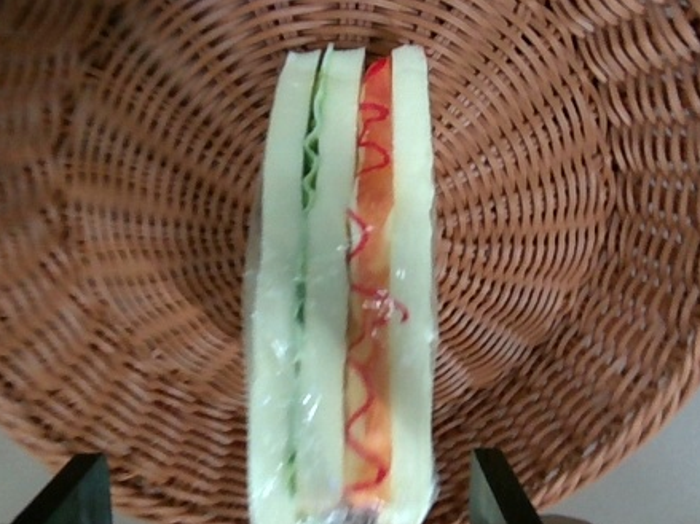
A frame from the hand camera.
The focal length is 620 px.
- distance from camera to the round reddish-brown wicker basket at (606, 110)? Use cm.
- 23 cm
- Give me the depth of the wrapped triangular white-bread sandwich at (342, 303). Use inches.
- 7 in
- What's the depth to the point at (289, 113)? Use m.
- 0.19 m
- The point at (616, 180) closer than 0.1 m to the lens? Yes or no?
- no
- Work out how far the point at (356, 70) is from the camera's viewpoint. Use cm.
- 20 cm
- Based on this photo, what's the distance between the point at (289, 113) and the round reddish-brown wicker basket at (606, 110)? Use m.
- 0.12 m
